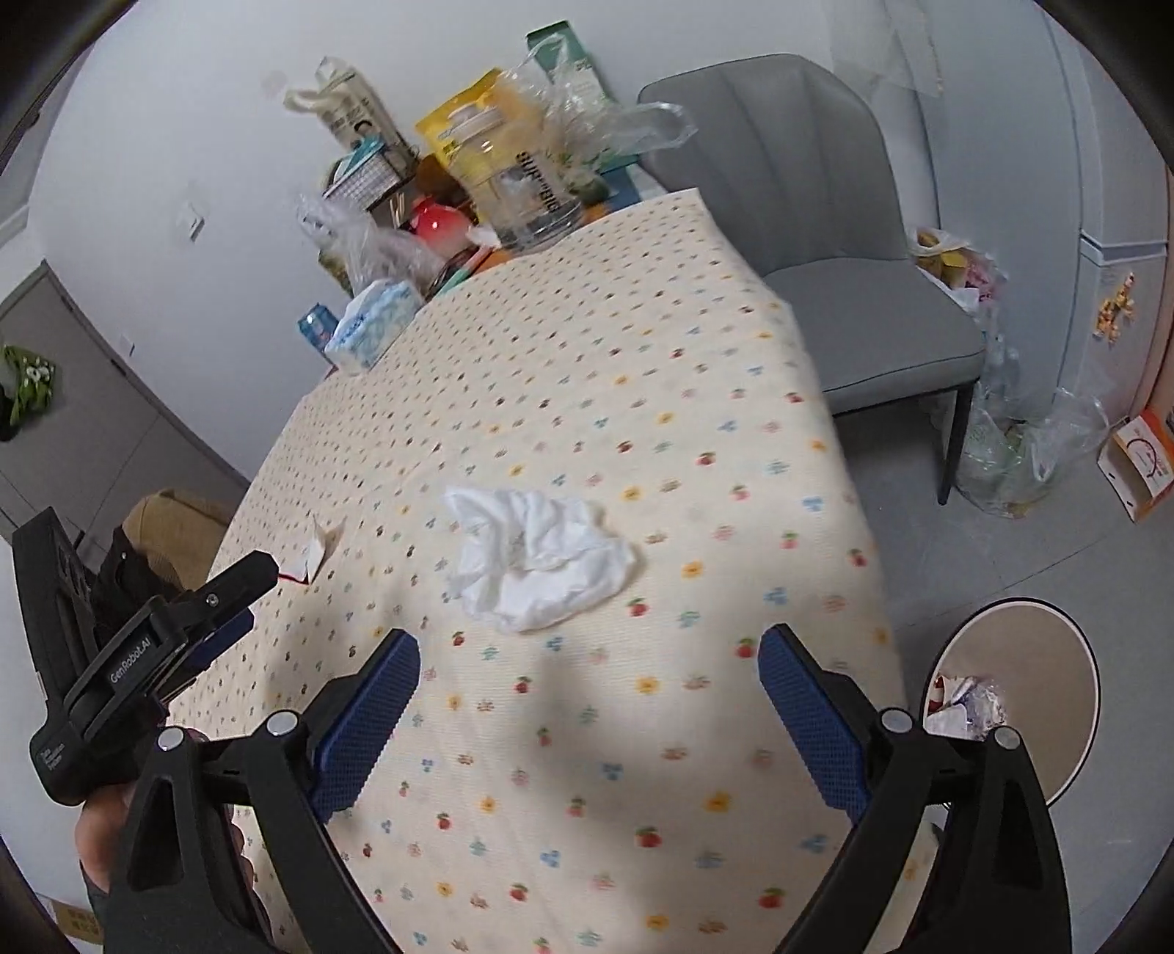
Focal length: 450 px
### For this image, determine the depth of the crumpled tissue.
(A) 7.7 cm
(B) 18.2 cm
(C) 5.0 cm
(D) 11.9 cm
(B) 18.2 cm

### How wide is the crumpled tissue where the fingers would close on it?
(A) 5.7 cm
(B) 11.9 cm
(A) 5.7 cm

